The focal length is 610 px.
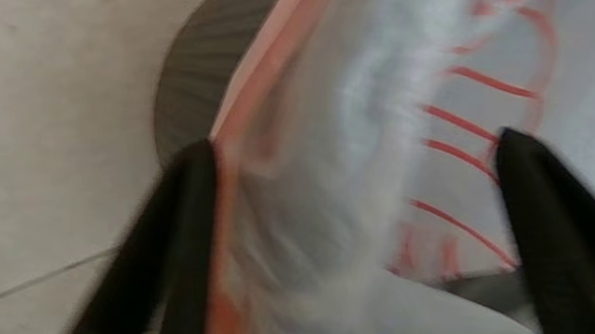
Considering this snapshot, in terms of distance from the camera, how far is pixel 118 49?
0.36 metres

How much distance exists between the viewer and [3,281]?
1.160 ft

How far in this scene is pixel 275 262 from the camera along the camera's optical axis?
0.12m

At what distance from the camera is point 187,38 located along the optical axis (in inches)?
13.55

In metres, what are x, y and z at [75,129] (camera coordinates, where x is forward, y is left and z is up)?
(0.356, 0.128, 0.021)

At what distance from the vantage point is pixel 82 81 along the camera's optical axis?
0.35 metres

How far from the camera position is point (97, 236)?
0.37 metres

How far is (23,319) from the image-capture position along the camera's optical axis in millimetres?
361

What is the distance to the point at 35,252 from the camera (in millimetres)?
358

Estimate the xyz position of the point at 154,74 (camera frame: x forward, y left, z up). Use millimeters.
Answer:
(369, 86, 55)

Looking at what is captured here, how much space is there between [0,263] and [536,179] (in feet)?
1.06
